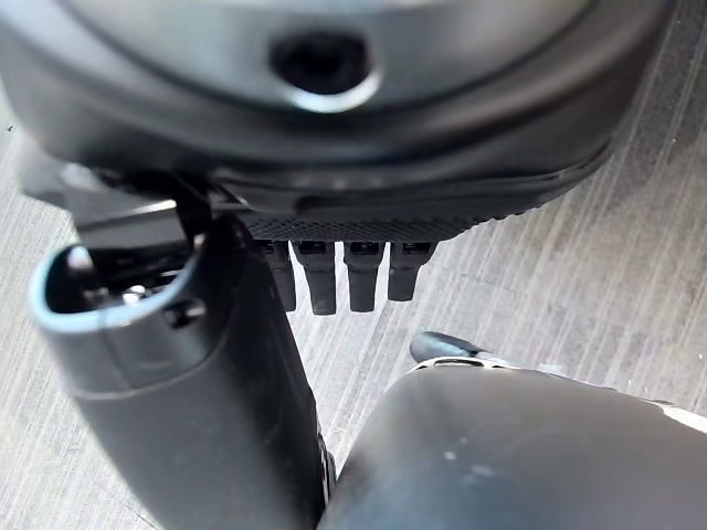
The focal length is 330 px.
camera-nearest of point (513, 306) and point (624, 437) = point (624, 437)
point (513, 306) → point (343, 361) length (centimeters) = 32.8
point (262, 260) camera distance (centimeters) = 7.0
